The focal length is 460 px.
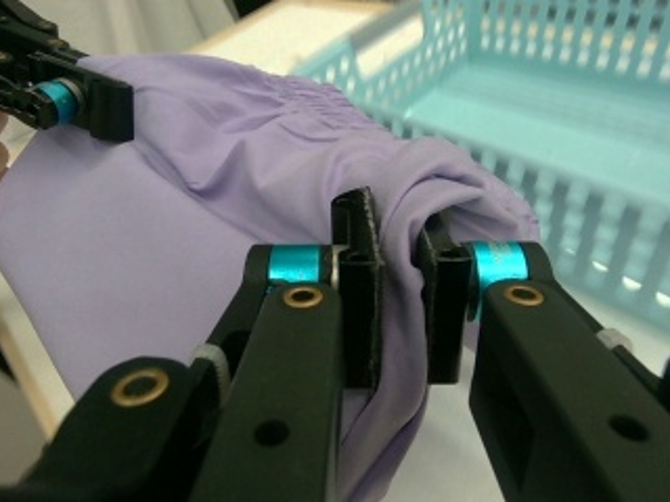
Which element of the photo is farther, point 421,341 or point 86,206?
point 86,206

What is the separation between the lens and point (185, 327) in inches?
5.79

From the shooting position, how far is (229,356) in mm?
74

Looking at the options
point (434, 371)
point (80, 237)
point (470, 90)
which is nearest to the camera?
point (434, 371)

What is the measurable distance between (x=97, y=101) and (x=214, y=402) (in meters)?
0.15

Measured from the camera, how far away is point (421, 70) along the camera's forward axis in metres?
0.41

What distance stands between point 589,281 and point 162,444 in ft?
0.80

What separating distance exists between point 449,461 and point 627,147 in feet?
0.83

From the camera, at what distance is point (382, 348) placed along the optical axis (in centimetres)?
9.7

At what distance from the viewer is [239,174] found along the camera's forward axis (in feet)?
0.53

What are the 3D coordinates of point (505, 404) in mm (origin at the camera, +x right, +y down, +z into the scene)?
(27, 24, 70)

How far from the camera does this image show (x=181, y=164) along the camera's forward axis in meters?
0.17

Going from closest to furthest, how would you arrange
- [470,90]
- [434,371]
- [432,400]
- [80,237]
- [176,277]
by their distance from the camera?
[434,371] → [176,277] → [80,237] → [432,400] → [470,90]

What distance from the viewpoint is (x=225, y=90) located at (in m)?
0.19

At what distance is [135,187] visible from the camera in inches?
6.74

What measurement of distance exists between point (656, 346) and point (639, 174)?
0.13m

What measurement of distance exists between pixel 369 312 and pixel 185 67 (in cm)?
15.4

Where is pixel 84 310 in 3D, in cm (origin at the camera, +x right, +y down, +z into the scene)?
(-9.0, 2.2, 16.6)

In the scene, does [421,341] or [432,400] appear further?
[432,400]

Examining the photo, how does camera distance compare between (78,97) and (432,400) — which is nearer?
(78,97)

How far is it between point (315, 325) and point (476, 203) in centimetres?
5.9

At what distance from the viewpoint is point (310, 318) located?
6.8cm

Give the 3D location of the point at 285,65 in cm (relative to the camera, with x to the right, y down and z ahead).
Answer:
(-5.9, -22.2, 54.7)
